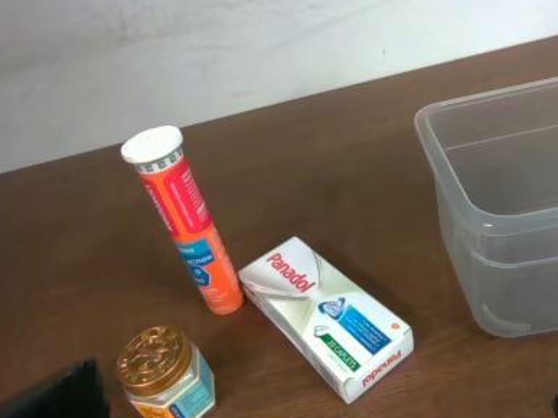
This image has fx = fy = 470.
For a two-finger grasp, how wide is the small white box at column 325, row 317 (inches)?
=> 2 in
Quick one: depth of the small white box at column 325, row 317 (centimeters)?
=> 28 cm
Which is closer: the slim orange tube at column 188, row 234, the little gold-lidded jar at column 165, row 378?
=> the little gold-lidded jar
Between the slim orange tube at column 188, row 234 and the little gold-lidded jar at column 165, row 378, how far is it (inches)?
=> 3 in
